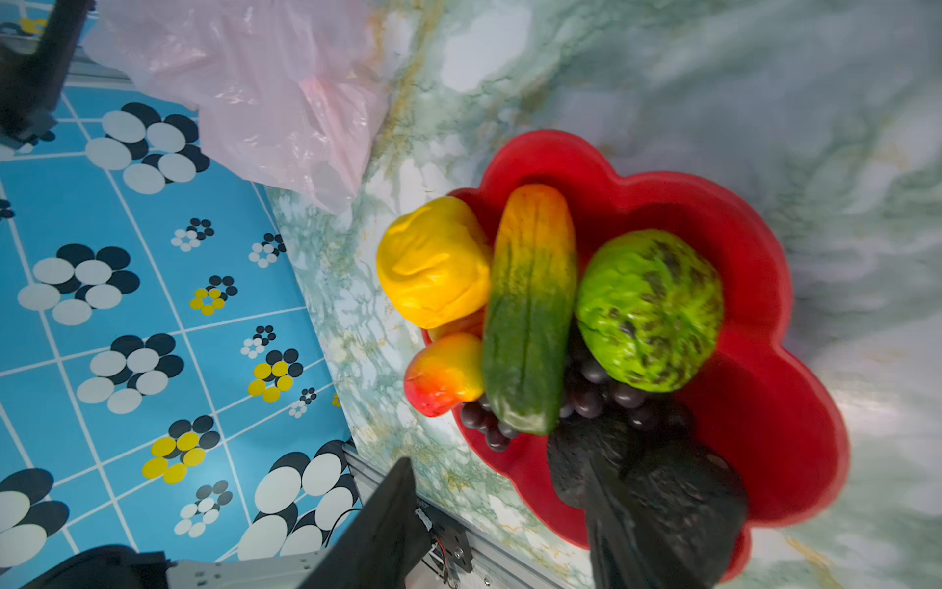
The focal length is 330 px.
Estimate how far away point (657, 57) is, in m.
0.165
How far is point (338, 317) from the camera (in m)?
0.518
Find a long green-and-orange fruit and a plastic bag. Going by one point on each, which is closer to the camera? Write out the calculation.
Long green-and-orange fruit: pixel (535, 277), depth ≈ 16.6 cm
Plastic bag: pixel (273, 66), depth ≈ 26.9 cm
Depths: 16.6 < 26.9
Closer: long green-and-orange fruit
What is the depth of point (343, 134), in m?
0.274
